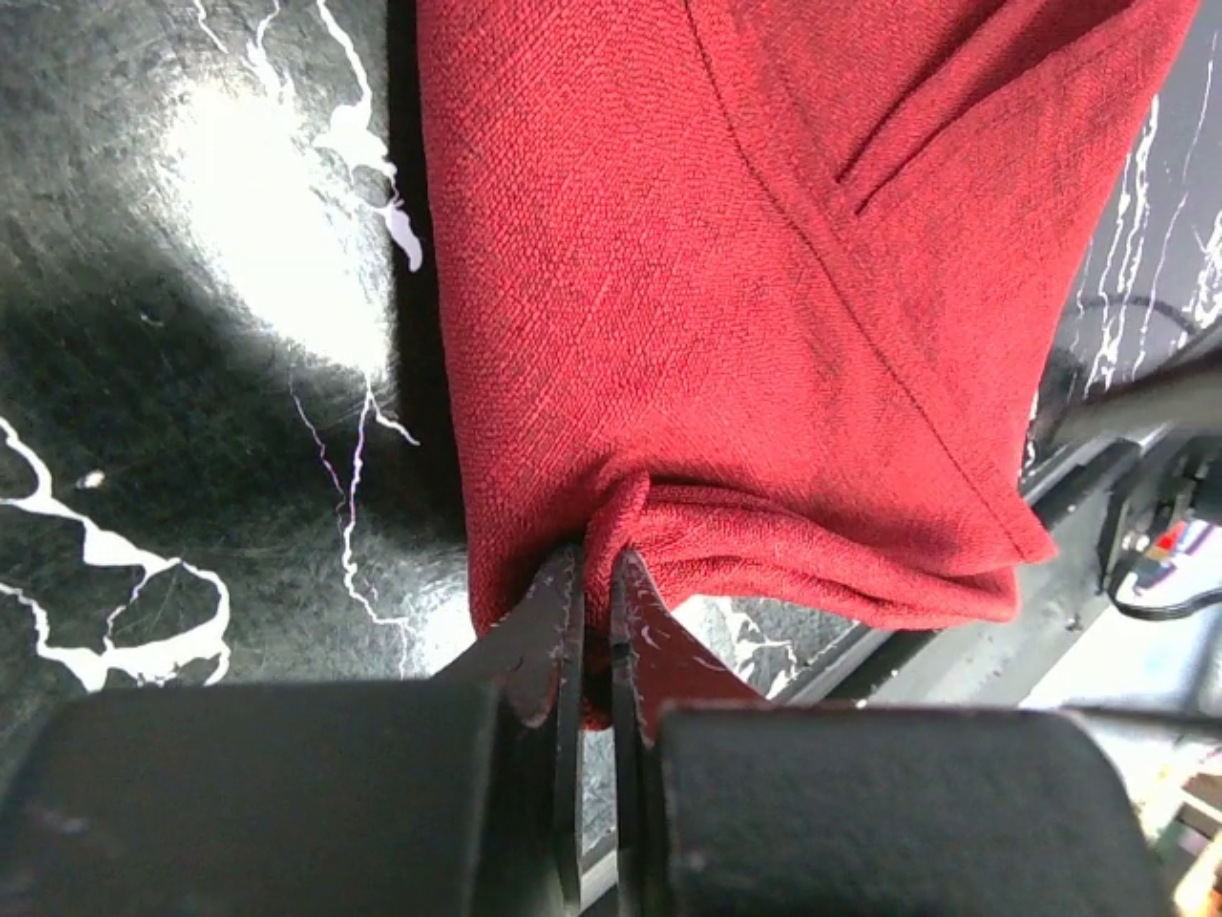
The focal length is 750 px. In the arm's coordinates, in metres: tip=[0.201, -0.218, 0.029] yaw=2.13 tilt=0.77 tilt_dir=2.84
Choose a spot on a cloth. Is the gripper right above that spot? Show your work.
Cloth: pixel (760, 243)
Spot straight below the gripper: (555, 527)
Offset right in the image ≈ 0.052 m
Offset up in the image ≈ 0.058 m
Image right, in the arm's axes = (cos(yaw), sin(yaw)) = (cos(2.13), sin(2.13)) = (-0.531, 0.848)
Image up, in the arm's axes = (-sin(yaw), cos(yaw)) = (-0.848, -0.531)
Move = offset right × image right + offset up × image up = 0.052 × (-0.531, 0.848) + 0.058 × (-0.848, -0.531) = (-0.077, 0.013) m
Target = tip + move = (0.201, -0.218) + (-0.077, 0.013) = (0.124, -0.205) m
Length of the move = √((-0.077)² + 0.013²) = 0.078 m
Lined up (within 0.02 m)? 0.078 ≥ 0.02, so no
